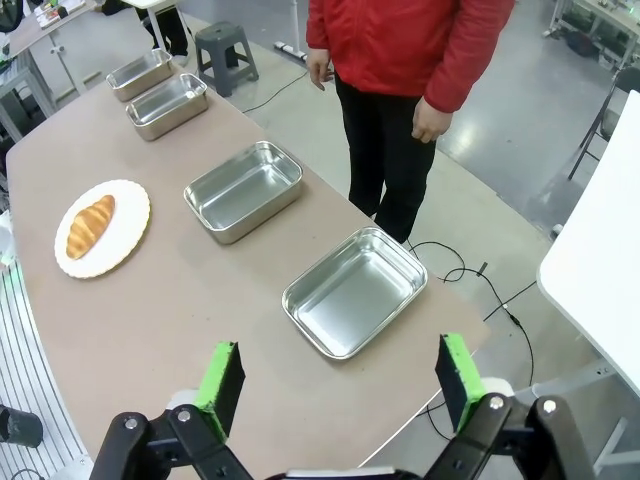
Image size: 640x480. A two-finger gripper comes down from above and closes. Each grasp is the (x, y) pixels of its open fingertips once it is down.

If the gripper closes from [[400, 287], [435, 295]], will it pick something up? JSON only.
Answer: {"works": true}

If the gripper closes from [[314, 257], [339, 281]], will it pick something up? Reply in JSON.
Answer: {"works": true}

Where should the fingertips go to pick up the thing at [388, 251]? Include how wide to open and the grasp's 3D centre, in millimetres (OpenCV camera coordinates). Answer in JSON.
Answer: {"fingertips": [[380, 307], [403, 334]], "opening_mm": 52, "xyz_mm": [101, 105, 501]}

